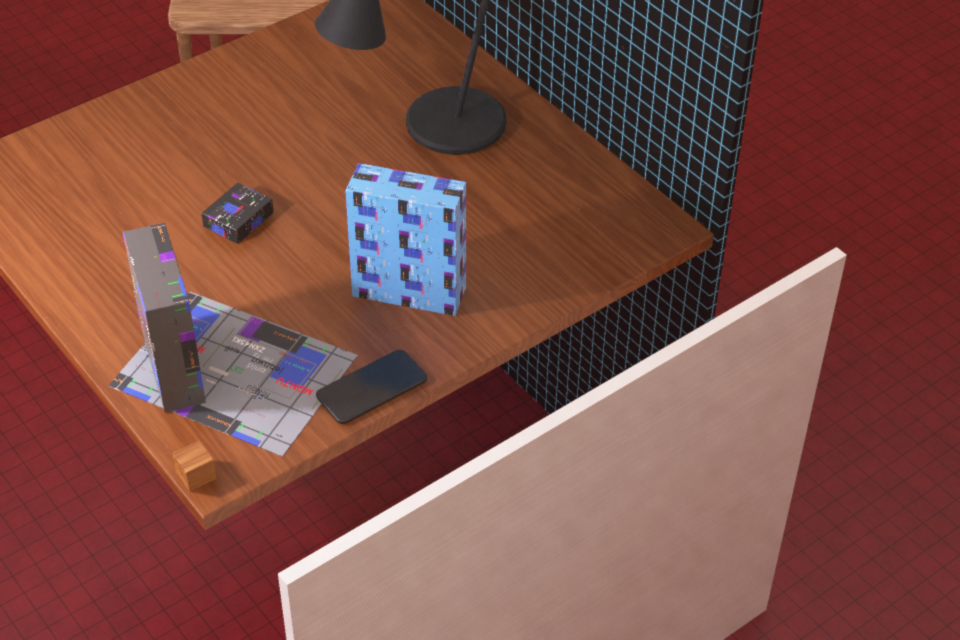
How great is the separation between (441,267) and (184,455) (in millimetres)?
460

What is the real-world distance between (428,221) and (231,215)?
0.385 m

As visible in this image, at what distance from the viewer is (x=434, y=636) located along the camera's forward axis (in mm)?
2330

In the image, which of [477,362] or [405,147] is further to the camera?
[405,147]

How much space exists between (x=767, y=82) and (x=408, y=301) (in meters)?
1.886

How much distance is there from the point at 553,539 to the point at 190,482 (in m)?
0.511

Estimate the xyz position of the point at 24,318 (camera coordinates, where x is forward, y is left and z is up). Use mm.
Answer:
(3551, 953, 3)

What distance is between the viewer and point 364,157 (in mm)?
2755

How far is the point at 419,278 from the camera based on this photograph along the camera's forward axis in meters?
2.470

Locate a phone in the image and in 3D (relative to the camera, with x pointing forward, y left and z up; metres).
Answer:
(371, 386), at (2.397, 0.153, -0.094)

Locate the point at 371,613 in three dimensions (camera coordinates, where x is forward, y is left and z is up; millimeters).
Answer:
(2186, 140, -378)

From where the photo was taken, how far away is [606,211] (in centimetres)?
267.0

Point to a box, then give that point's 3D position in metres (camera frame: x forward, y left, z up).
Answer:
[407,238], at (2.418, 0.103, 0.116)

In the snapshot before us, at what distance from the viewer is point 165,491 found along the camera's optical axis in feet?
10.618

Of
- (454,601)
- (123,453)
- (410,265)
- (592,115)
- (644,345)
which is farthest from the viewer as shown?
(123,453)

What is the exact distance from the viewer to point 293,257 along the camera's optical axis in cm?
259.2

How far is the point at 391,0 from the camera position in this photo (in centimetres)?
305.7

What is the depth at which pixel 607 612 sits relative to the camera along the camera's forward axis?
2.639 m

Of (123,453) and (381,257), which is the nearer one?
(381,257)
